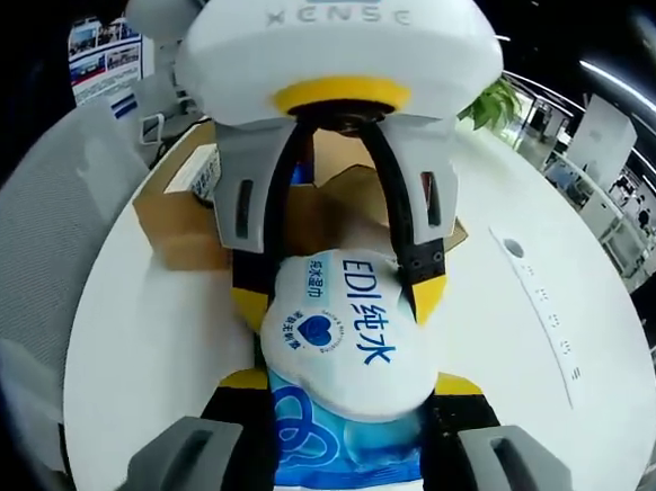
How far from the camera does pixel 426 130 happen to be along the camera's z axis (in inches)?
3.09

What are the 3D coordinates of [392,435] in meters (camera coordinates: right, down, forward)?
(0.021, 0.067, 0.062)

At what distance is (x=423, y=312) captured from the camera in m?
0.123

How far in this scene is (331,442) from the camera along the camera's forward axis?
61 mm

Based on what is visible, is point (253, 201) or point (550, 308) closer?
point (253, 201)

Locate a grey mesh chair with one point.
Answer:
[41,252]

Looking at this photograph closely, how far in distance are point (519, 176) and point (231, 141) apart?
0.763m

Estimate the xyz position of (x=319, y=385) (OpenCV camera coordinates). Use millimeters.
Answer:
(-4, 48, 72)

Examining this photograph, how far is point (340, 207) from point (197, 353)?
162 mm

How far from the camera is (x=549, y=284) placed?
237 millimetres

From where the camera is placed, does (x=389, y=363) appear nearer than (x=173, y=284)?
Yes

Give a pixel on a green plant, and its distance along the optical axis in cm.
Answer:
(486, 100), 39.5 cm

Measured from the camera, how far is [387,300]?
0.104 meters

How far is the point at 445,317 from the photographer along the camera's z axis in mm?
198

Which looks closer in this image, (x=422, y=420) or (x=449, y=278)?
(x=422, y=420)

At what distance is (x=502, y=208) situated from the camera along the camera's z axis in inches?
14.02

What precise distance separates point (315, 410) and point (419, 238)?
84 mm

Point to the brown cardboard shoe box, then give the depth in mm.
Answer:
[187,224], 169 mm

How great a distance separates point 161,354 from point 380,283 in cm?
18.5

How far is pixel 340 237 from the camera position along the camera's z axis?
0.202 metres

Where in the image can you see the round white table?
[148,342]
